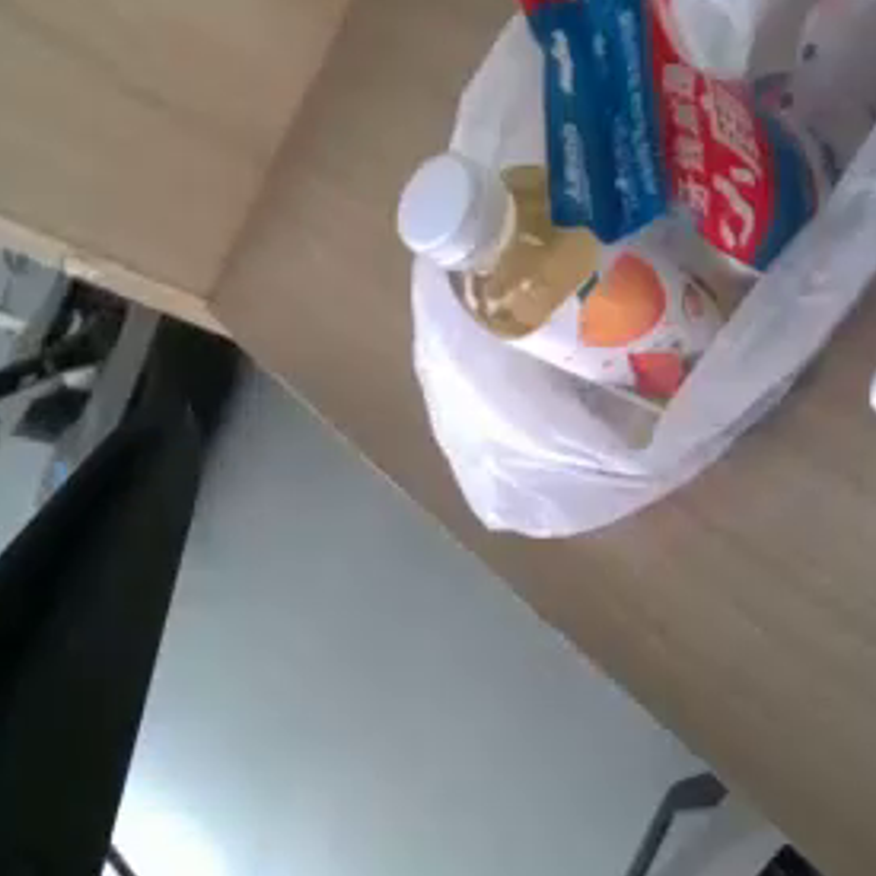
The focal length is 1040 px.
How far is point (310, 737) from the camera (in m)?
1.675
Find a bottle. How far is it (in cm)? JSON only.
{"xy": [606, 310], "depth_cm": 42.1}
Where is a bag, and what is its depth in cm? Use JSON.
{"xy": [769, 7], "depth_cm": 48.1}
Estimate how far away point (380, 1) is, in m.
0.746
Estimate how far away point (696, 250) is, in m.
0.446
